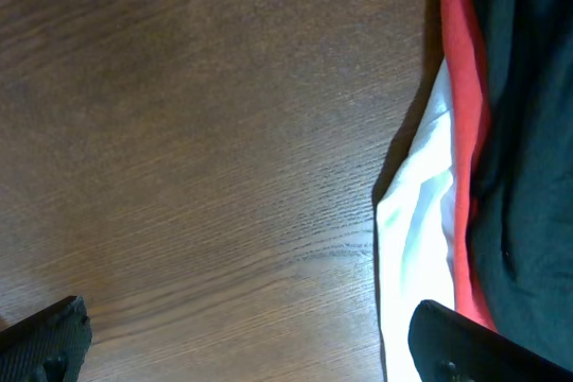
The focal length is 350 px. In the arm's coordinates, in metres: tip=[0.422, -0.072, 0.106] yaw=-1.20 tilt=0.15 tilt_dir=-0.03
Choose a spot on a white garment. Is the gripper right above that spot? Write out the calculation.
White garment: at (416, 206)
Where the gripper would land: (239, 190)
Offset right in the image ≈ 0.110 m
Offset up in the image ≈ -0.010 m
Image right, in the arm's axes = (cos(yaw), sin(yaw)) = (cos(-1.20), sin(-1.20)) = (0.362, -0.932)
Image up, in the arm's axes = (-sin(yaw), cos(yaw)) = (0.932, 0.362)
Move = offset right × image right + offset up × image up = 0.110 × (0.362, -0.932) + (-0.010) × (0.932, 0.362) = (0.030, -0.106) m
New position = tip + move = (0.422, -0.072) + (0.030, -0.106) = (0.452, -0.178) m
Length of the move = √(0.030² + (-0.106)²) = 0.110 m
Lined up (within 0.02 m)? 0.110 ≥ 0.02, so no
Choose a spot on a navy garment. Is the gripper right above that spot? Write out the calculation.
Navy garment: at (532, 178)
Where the gripper would land: (239, 190)
Offset right in the image ≈ 0.153 m
Offset up in the image ≈ 0.015 m
Image right, in the arm's axes = (cos(yaw), sin(yaw)) = (cos(-1.20), sin(-1.20)) = (0.362, -0.932)
Image up, in the arm's axes = (-sin(yaw), cos(yaw)) = (0.932, 0.362)
Move = offset right × image right + offset up × image up = 0.153 × (0.362, -0.932) + 0.015 × (0.932, 0.362) = (0.069, -0.137) m
New position = tip + move = (0.422, -0.072) + (0.069, -0.137) = (0.491, -0.209) m
Length of the move = √(0.069² + (-0.137)²) = 0.153 m
Lined up (within 0.02 m)? 0.153 ≥ 0.02, so no
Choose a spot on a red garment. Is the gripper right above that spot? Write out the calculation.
Red garment: at (463, 41)
Where the gripper would land: (239, 190)
Offset right in the image ≈ 0.114 m
Offset up in the image ≈ 0.082 m
Image right, in the arm's axes = (cos(yaw), sin(yaw)) = (cos(-1.20), sin(-1.20)) = (0.362, -0.932)
Image up, in the arm's axes = (-sin(yaw), cos(yaw)) = (0.932, 0.362)
Move = offset right × image right + offset up × image up = 0.114 × (0.362, -0.932) + 0.082 × (0.932, 0.362) = (0.118, -0.077) m
New position = tip + move = (0.422, -0.072) + (0.118, -0.077) = (0.540, -0.149) m
Length of the move = √(0.118² + (-0.077)²) = 0.141 m
Lined up (within 0.02 m)? 0.141 ≥ 0.02, so no
